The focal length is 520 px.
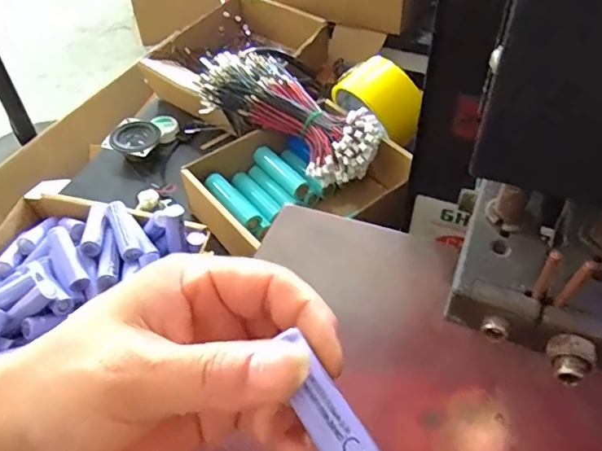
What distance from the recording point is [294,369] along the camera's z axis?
0.146m

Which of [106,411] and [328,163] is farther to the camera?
[328,163]

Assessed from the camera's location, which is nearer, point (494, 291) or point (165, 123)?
point (494, 291)

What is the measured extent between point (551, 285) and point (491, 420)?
3.64 inches

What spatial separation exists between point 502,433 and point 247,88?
366mm

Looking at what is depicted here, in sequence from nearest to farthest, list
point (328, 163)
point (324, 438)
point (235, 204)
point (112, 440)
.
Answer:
1. point (324, 438)
2. point (112, 440)
3. point (328, 163)
4. point (235, 204)

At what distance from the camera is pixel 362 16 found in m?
0.643

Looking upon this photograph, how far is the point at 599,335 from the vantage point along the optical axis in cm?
16.1

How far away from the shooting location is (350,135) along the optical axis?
0.437 metres

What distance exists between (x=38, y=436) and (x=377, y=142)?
1.119 feet

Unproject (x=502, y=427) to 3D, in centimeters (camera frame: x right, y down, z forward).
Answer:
(9.0, 9.0, 23.2)

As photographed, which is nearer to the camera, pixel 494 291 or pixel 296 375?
pixel 296 375

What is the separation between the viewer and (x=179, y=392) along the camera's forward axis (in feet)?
0.495

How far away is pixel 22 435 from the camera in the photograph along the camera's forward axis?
0.168 metres

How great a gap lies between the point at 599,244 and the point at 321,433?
11.9 cm

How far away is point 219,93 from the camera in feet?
1.599

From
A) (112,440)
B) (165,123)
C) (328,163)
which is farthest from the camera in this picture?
(165,123)

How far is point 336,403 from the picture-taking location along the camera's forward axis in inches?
5.82

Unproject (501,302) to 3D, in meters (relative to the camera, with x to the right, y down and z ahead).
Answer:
(0.065, 0.025, 0.170)

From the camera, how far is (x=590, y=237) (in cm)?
18.6

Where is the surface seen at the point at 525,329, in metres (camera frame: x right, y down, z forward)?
(0.073, 0.034, 0.169)
